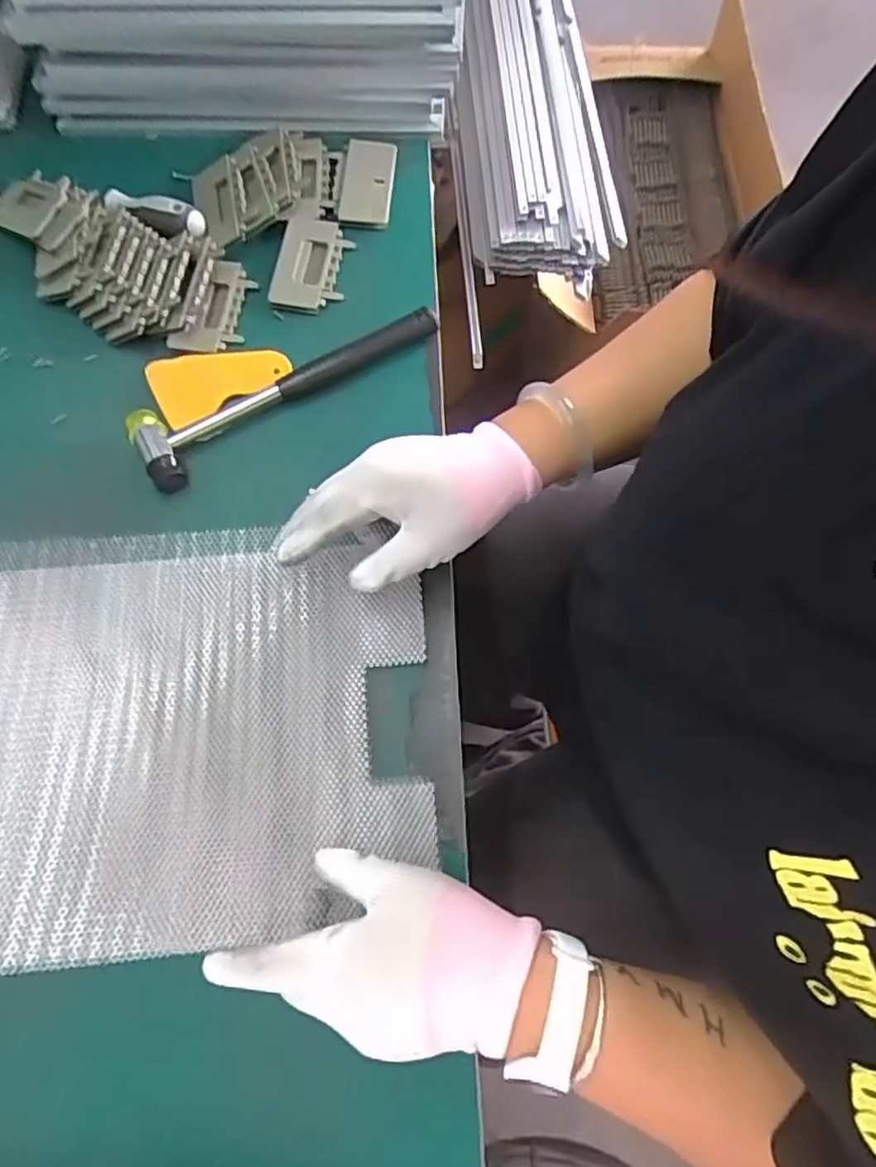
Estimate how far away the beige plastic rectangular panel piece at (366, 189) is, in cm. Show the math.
Edges: (371, 141), (360, 225)
True span across the view ~ 7.4 cm
Span in the image = sqrt((371 - 360)**2 + (225 - 141)**2) = 85 px
Focal length ~ 650 px
Depth = focal length * true span / span in the image = 650 * 7.4 / 85 = 56.6 cm
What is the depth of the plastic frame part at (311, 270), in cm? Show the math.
Edges: (321, 218), (301, 312)
True span across the view ~ 7.9 cm
Span in the image = sqrt((321 - 301)**2 + (312 - 218)**2) = 96 px
Depth = focal length * true span / span in the image = 650 * 7.9 / 96 = 53.5 cm
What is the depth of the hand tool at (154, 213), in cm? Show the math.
Edges: (105, 204), (206, 224)
True span across the view ~ 8.3 cm
Span in the image = sqrt((206 - 105)**2 + (224 - 204)**2) = 103 px
Depth = focal length * true span / span in the image = 650 * 8.3 / 103 = 52.4 cm
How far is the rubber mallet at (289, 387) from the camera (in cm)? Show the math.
Edges: (131, 441), (437, 331)
True span across the view ~ 24.4 cm
Span in the image = sqrt((437 - 131)**2 + (441 - 331)**2) = 325 px
Depth = focal length * true span / span in the image = 650 * 24.4 / 325 = 48.8 cm
